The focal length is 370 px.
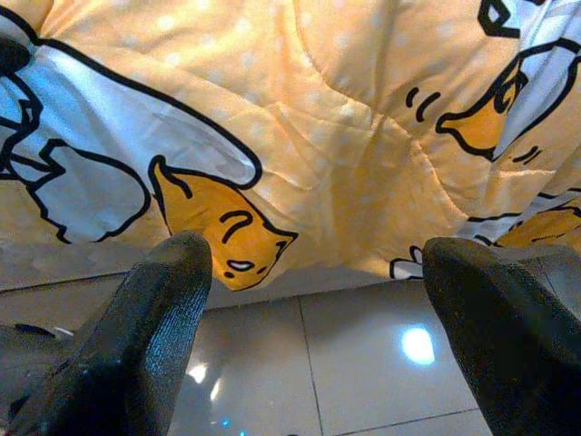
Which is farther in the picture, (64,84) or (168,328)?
(64,84)

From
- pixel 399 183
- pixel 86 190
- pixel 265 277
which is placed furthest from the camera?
pixel 265 277

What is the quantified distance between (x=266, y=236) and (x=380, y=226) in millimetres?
139

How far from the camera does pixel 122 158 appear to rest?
281 mm

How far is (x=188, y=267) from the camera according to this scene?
0.083 meters

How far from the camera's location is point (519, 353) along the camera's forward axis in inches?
2.56

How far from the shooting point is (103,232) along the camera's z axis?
1.119 feet

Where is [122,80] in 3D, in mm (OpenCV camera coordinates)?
(-113, -92, 249)

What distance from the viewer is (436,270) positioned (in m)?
0.098

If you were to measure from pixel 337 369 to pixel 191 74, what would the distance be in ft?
1.993

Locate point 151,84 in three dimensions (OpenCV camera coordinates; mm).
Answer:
(-94, -90, 253)

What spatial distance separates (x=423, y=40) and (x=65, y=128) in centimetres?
25.4

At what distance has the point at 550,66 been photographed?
11.00 inches

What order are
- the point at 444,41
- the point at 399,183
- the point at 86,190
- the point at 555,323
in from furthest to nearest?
the point at 399,183
the point at 86,190
the point at 444,41
the point at 555,323

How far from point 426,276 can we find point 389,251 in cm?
33.9

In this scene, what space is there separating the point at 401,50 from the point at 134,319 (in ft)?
0.811

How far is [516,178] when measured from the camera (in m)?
0.350

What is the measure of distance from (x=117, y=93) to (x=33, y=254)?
21.1 centimetres

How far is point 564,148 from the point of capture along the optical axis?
328 mm

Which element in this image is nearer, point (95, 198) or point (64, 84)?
point (64, 84)

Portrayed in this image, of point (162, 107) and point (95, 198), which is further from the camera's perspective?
point (95, 198)

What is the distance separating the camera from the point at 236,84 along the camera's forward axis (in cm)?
25.7

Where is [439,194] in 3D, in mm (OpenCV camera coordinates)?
(135, -18, 325)
